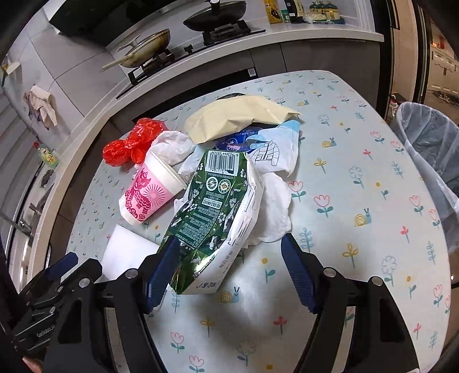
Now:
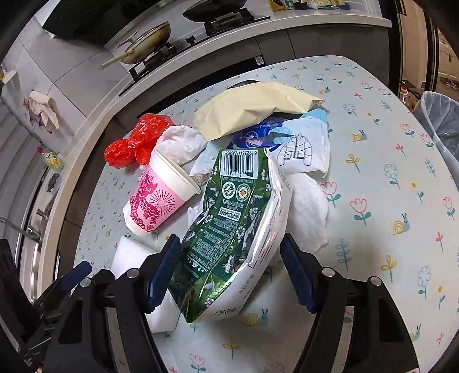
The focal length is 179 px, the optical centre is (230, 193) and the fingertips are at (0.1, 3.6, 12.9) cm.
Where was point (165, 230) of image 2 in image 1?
[155, 220]
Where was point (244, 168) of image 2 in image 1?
[226, 166]
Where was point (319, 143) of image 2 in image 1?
[289, 148]
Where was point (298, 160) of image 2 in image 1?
[267, 162]
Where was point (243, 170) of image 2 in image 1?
[226, 168]
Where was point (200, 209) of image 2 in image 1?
[185, 199]
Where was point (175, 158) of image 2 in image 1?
[167, 159]
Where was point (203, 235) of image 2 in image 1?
[189, 221]
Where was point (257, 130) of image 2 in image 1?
[237, 137]
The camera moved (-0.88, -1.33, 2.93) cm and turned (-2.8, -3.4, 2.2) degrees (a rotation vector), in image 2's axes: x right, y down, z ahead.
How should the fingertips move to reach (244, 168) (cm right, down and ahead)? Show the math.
In image 1: (226, 166)
Lens distortion: small
With the camera's turn undone = (226, 166) rotated by (2.8, 3.4, -2.2) degrees = (235, 157)
Shift in y = 157 - 168 = -11 px
Pixels from centre = 157 - 193 = -36 px
Depth = (focal length * move down - pixels from centre * move ahead) / shift = (179 * (-1.33) - (-36) * 2.93) / (-11) = (-238.07 - (-105.48)) / (-11) = -132.59 / (-11) = 12.1 cm
Right of the camera = (x - centre x) * depth / focal length = (244 - 230) * 12.1 / 179 = 0.9 cm
Down from the camera = (y - centre y) * depth / focal length = (168 - 193) * 12.1 / 179 = -1.7 cm
Offset = (right, down, depth) - fingertips = (0.9, -1.7, 12.1) - (0.1, 3.6, 12.9) = (0.8, -5.3, -0.8) cm
Between the fingers? no
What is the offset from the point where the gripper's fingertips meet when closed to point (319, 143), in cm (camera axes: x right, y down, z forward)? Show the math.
In image 1: (289, 148)
Lens distortion: too large to triangulate
Depth ≈ 12.6 cm
Right of the camera ≈ 7.1 cm
Down from the camera ≈ -4.0 cm
Offset = (right, down, depth) - fingertips = (7.1, -4.0, 12.6) - (0.1, 3.6, 12.9) = (7.0, -7.6, -0.3) cm
Between the fingers? no
